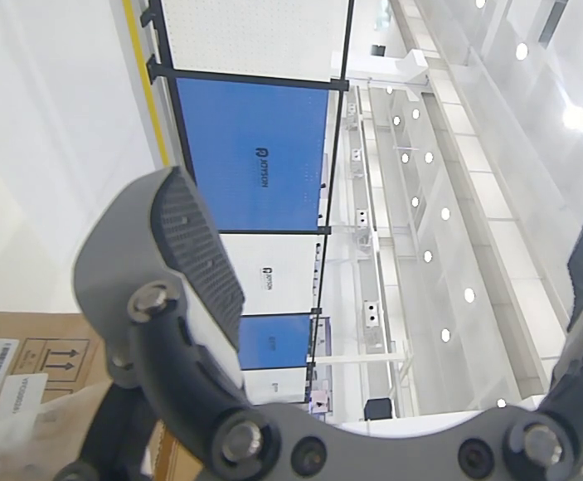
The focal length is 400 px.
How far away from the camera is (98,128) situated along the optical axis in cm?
198.5

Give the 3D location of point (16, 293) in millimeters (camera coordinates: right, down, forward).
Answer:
(-288, 54, 501)

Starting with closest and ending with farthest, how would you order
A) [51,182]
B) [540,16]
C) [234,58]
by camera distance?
[51,182] < [234,58] < [540,16]

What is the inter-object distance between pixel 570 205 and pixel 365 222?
149.79 inches

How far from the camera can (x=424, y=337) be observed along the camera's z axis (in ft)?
22.657

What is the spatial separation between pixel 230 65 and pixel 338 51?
660 mm

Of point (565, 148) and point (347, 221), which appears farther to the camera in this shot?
point (347, 221)

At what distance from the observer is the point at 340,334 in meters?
6.886

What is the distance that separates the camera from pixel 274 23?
2186mm

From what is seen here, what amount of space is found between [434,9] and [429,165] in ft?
11.001

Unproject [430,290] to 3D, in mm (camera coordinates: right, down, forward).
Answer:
(2505, 951, 7083)

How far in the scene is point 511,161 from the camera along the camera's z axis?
568.4 cm

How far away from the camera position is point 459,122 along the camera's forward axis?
6.511 metres

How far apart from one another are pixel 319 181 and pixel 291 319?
1.911m

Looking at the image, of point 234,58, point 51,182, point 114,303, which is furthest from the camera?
point 234,58

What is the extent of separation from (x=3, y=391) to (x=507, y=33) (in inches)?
282.93

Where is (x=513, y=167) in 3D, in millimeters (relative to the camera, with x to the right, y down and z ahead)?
(3488, -1101, 5664)

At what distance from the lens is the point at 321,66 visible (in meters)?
2.362

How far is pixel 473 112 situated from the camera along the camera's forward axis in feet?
21.357

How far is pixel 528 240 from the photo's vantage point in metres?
5.474

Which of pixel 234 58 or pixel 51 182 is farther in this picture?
pixel 234 58

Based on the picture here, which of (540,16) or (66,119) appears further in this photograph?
(540,16)

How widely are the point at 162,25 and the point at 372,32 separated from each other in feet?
21.915
